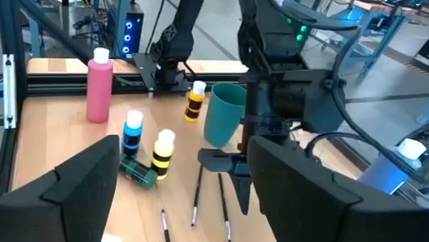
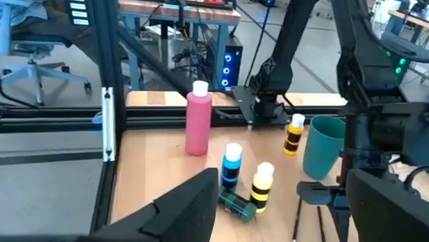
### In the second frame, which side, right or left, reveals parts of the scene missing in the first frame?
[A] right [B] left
B

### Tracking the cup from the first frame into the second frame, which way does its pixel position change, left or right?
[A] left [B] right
B

